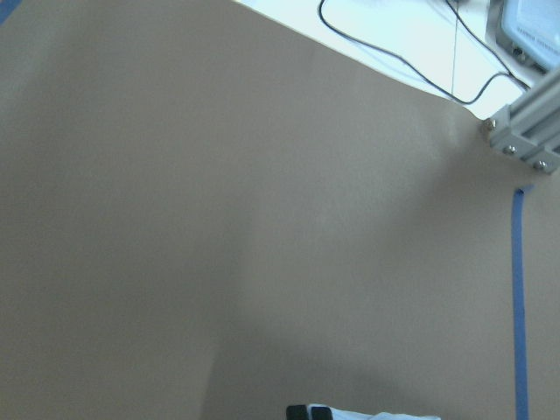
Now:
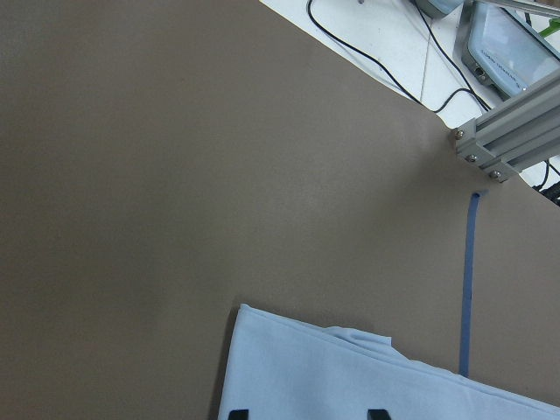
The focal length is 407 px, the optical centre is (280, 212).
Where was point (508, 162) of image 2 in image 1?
[554, 149]
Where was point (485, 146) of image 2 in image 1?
[523, 135]
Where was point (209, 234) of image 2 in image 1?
[205, 268]
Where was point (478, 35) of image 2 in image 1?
[512, 12]
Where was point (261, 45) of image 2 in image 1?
[256, 57]
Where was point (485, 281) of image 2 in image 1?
[538, 291]
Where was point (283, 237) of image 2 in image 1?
[289, 263]
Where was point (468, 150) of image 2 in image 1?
[504, 142]
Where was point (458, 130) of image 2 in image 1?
[490, 121]
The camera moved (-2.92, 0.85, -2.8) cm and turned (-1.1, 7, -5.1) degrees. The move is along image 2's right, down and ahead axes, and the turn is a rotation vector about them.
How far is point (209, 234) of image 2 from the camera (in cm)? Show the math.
In image 1: (205, 268)
Lens distortion: small
Without the rotation = (205, 268) rotated by (1.1, -7, 5.1) degrees = (148, 252)
Disparity in x = 148 - 209 = -61 px
Pixels from centre = 148 - 280 = -132 px
Depth = (focal length · move right - pixels from centre · move ahead) / disparity = (407 · (-2.92) - (-132) · (-2.8)) / (-61) = (-1188.44 - 369.6) / (-61) = -1558.04 / (-61) = 25.5 cm
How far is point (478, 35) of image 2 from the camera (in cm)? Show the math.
In image 1: (512, 12)
Lens distortion: small
Without the rotation = (512, 12) rotated by (1.1, -7, 5.1) degrees = (468, 33)
Disparity in x = 468 - 478 = -10 px
Pixels from centre = 468 - 280 = 188 px
Depth = (focal length · move right - pixels from centre · move ahead) / disparity = (407 · (-2.92) - 188 · (-2.8)) / (-10) = (-1188.44 - (-526.4)) / (-10) = -662.04 / (-10) = 66.2 cm
